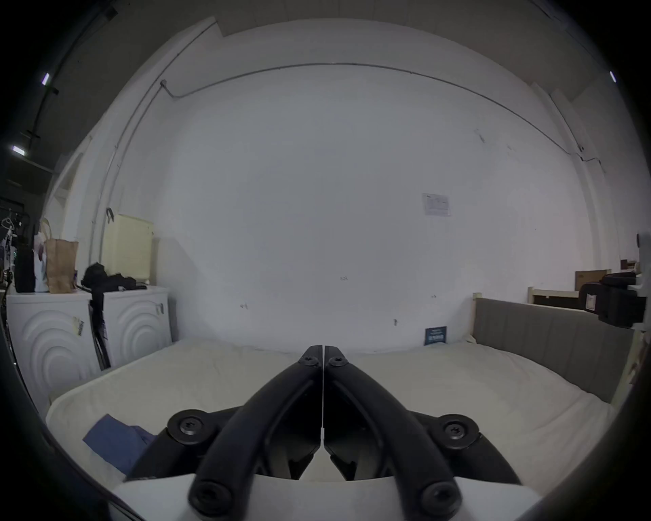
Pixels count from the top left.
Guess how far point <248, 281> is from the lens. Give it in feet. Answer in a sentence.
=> In camera coordinates, point <248, 281> has a depth of 3.9 feet.
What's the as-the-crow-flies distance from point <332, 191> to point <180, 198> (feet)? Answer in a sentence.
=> The distance separating point <332, 191> and point <180, 198> is roughly 4.1 feet.
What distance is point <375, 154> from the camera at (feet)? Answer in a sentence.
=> Relative to the camera, point <375, 154> sits at a depth of 4.0 feet.
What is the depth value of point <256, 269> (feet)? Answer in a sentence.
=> From the lens, point <256, 269> is about 3.9 feet away.
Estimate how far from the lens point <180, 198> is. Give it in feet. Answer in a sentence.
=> Measured from the camera, point <180, 198> is 4.1 feet away.
